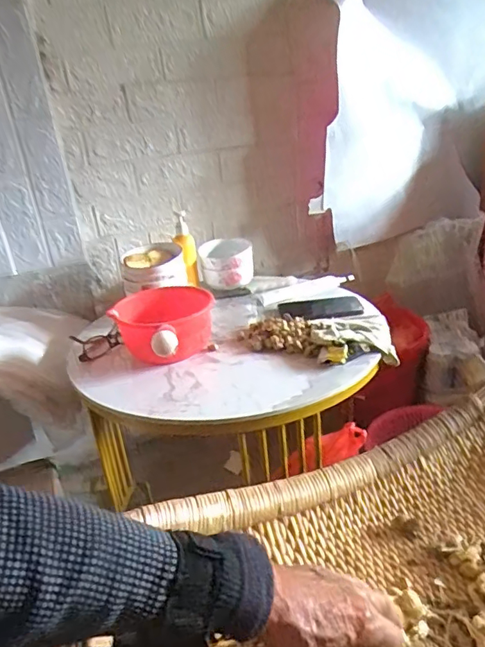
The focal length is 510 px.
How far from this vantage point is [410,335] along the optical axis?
1.310 m

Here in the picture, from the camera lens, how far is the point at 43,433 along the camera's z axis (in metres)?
1.010

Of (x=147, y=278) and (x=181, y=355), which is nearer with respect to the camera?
(x=181, y=355)

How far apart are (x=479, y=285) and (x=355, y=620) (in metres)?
1.294

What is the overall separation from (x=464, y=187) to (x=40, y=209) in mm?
1129

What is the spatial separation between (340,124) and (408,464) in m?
0.816

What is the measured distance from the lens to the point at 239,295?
111.8 cm

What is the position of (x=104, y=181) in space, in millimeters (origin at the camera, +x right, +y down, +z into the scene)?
(-305, -314, 1119)

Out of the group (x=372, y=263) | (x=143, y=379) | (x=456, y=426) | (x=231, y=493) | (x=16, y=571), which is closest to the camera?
(x=16, y=571)

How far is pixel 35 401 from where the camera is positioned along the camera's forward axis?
970mm

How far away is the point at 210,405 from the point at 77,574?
42.0 centimetres

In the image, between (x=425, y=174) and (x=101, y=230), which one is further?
(x=425, y=174)

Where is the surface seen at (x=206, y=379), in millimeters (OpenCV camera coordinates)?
(-58, 90, 818)

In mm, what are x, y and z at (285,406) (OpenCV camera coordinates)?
(62, 119, 728)

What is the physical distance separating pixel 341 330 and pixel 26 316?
0.714 m

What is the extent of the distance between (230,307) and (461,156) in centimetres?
83.6

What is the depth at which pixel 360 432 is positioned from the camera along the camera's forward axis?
900 millimetres

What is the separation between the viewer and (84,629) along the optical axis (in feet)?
1.055

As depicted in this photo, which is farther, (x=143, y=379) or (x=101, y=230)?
(x=101, y=230)

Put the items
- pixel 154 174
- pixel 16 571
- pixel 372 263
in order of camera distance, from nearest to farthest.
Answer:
pixel 16 571 < pixel 154 174 < pixel 372 263

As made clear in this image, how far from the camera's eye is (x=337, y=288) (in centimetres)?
114.5

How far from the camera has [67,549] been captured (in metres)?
0.329

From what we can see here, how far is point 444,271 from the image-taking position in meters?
1.432
